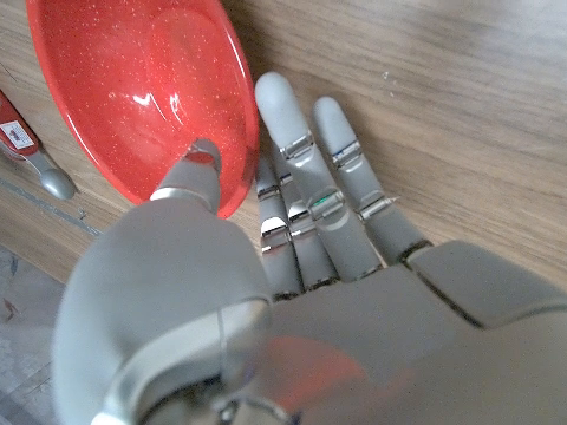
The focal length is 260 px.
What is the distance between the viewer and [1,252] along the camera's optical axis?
0.620m

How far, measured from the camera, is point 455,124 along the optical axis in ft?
0.486

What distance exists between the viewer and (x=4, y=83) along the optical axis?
0.300 metres

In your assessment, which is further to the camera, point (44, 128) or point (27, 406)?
point (27, 406)

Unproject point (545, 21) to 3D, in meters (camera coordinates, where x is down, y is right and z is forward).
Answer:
(-0.077, 0.115, 0.116)

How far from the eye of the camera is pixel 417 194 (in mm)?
175

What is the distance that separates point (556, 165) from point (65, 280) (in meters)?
0.772

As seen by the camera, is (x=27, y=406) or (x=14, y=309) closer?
(x=27, y=406)

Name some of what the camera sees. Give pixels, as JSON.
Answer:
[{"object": "bowl", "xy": [138, 83]}]

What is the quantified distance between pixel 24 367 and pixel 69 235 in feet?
0.807

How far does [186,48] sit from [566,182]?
22.7 cm

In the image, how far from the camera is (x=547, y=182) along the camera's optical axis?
14.3cm

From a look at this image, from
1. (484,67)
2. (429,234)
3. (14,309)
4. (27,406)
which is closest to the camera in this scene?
(484,67)

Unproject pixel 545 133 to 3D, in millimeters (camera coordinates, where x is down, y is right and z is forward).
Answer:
(-37, 134, 134)

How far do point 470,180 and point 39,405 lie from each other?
0.666m

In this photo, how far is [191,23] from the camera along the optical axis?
0.156m

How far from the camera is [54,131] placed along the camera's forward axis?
1.006 feet

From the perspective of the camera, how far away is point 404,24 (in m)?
0.136
